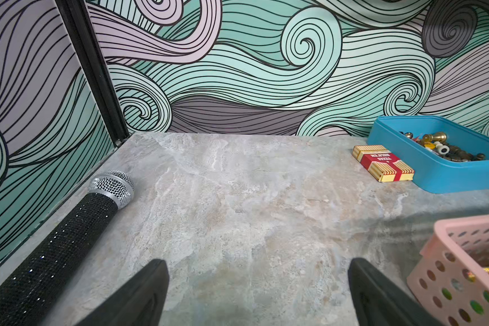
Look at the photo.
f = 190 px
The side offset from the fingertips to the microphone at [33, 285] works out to 187 mm to the left.
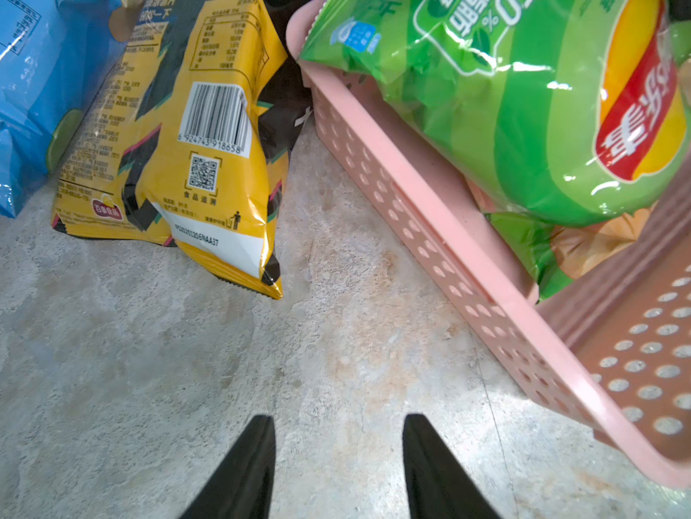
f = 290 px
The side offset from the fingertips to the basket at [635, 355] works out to 174 mm to the right.
